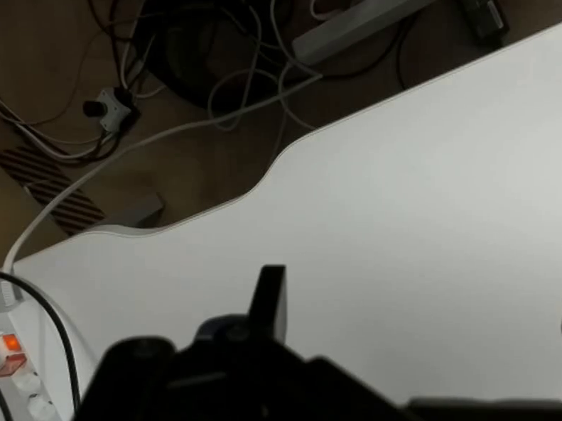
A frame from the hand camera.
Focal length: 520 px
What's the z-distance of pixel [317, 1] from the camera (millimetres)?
1177 mm.
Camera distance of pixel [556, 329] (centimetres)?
44.1 cm.
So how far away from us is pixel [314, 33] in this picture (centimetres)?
114.1 cm.
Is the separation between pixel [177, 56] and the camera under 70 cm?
No.
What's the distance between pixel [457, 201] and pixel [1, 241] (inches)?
43.6 in.
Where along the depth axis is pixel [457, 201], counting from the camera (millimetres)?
433 mm.
